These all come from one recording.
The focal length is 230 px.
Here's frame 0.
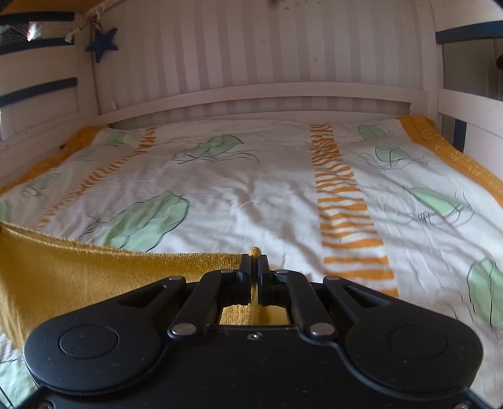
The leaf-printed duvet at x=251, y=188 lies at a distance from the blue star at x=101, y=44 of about 136.9 cm.
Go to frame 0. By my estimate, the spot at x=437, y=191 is 41.7 cm from the camera.
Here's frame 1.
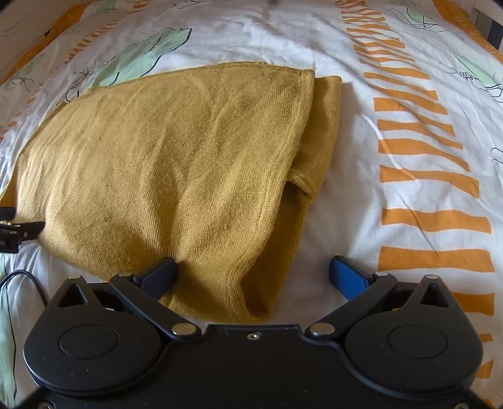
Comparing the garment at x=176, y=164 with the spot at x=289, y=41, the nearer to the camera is the garment at x=176, y=164.
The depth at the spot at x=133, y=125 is 19.0 cm.
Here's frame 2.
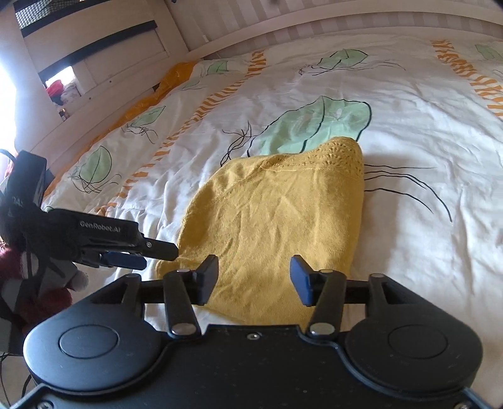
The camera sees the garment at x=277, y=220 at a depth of 23.7 cm.
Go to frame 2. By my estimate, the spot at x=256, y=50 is 100.0 cm from the camera.
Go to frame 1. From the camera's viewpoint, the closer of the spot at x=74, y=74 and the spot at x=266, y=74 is the spot at x=266, y=74.
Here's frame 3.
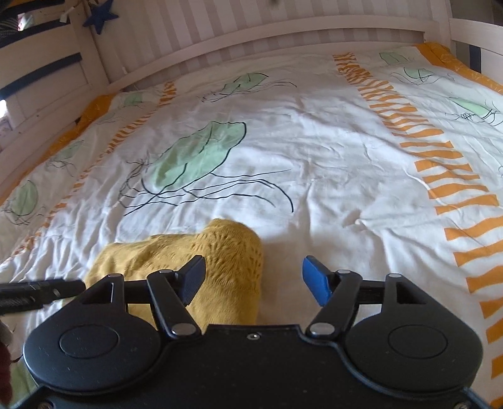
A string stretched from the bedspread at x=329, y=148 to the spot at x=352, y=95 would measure 26.6 cm.
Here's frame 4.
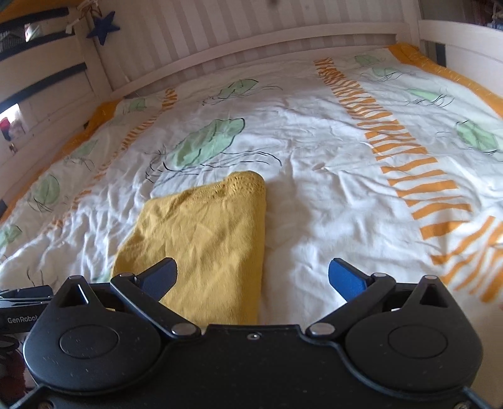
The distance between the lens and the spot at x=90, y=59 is 101.4 cm.
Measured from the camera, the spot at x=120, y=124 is 93.5 cm away.
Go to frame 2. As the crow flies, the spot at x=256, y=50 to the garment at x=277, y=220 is 110.7 cm.
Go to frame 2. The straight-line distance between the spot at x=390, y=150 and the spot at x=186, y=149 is 44.7 cm.
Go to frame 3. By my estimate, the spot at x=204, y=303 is 15.4 cm from the camera.
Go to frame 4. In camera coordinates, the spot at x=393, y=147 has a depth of 34.1 cm.
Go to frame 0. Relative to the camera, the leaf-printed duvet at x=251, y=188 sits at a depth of 54.4 cm.
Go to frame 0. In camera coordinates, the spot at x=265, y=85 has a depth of 97.8 cm.
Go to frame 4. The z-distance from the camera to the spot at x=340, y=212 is 27.3 cm.
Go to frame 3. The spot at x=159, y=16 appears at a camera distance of 86.5 cm.
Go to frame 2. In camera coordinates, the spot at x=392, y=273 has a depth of 16.2 cm.
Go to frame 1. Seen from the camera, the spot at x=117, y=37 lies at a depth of 44.8 cm.
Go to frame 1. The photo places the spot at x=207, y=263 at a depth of 12.5 cm.
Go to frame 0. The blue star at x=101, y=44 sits 93.7 cm from the camera.
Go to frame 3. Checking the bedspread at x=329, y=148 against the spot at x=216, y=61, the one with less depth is the bedspread at x=329, y=148.
